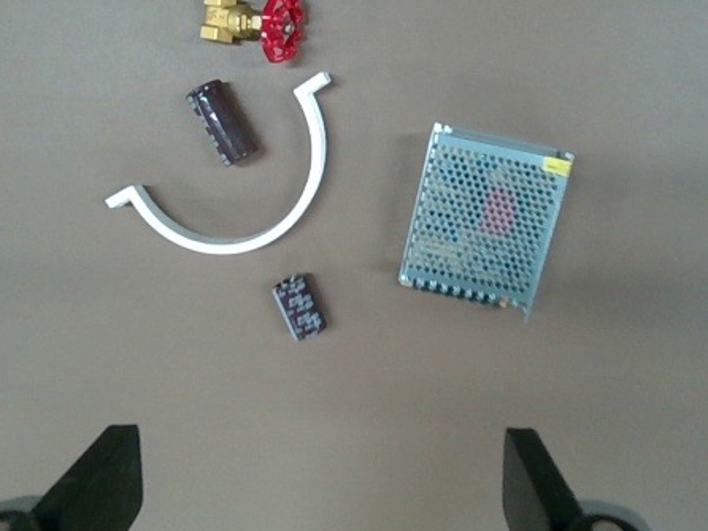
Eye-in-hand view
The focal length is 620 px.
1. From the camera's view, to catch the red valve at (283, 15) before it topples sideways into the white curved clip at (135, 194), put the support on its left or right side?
left
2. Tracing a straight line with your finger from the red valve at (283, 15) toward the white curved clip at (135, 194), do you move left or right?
left
